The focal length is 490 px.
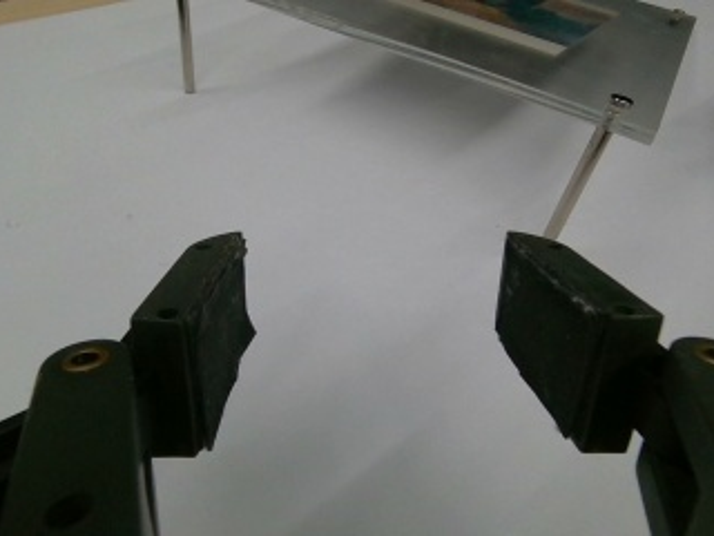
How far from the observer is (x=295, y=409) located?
6.20 inches

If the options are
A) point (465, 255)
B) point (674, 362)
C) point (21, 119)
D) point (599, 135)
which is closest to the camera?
point (674, 362)

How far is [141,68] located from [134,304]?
185 mm

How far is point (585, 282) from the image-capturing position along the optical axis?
0.271 ft

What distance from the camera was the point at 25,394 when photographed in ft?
0.501

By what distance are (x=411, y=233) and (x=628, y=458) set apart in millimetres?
116

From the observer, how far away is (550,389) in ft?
0.284

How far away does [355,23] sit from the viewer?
0.211 meters

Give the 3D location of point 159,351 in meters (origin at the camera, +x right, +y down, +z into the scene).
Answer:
(-0.030, 0.013, 0.072)

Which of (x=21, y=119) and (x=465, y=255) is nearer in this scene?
(x=465, y=255)

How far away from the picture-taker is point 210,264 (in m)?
0.089

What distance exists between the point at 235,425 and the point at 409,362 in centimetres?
6.3

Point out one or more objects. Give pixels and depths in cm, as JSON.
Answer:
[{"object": "leg", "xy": [576, 186], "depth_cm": 19.3}]

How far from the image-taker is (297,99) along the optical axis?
28.3 cm

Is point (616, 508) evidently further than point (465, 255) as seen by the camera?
No

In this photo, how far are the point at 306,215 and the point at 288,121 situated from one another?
0.251 feet

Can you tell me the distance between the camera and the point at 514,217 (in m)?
0.229

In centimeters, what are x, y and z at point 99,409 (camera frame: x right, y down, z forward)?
(-3.2, 1.8, 6.0)
